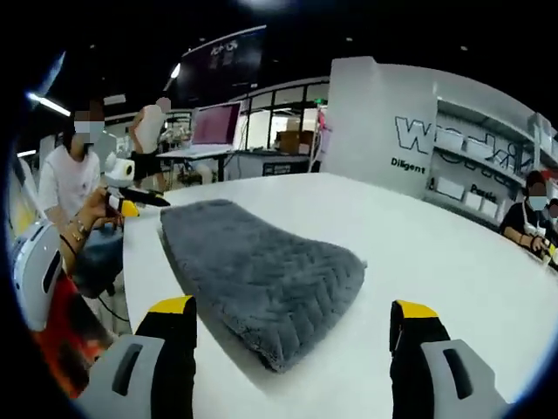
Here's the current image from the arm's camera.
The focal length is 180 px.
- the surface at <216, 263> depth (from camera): 21 cm
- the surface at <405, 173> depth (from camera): 217 cm
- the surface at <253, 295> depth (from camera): 17 cm
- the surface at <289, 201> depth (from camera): 57 cm
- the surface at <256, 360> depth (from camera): 13 cm
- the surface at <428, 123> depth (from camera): 174 cm
